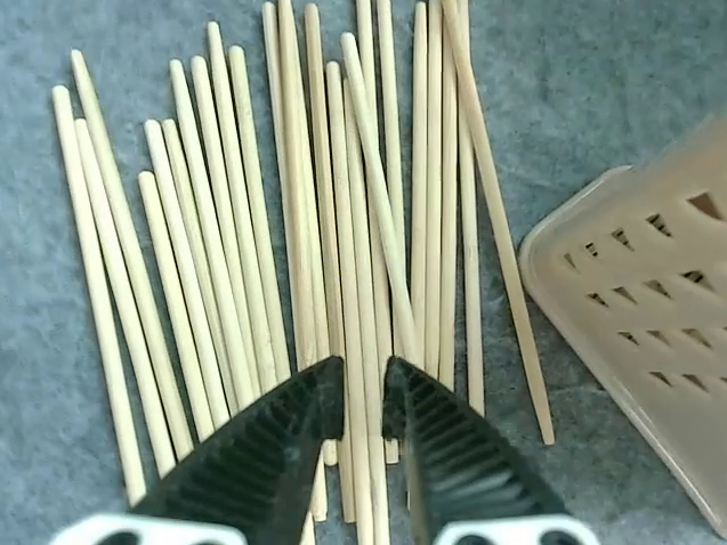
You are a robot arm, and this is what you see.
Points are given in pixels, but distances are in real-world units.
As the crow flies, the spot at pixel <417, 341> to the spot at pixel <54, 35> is 0.18 m.
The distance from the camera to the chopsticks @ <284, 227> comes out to 0.19 m.
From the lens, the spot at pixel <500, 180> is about 0.20 m away.
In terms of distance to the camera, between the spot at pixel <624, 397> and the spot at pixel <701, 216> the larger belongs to the spot at pixel <624, 397>.
